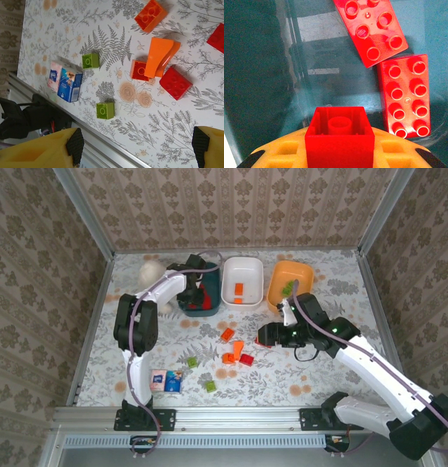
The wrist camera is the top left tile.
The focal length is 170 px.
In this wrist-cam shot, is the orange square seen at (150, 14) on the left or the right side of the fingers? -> right
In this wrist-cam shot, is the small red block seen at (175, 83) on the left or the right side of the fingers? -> right
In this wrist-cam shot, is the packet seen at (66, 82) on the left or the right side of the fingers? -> left
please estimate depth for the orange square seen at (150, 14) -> 281 mm
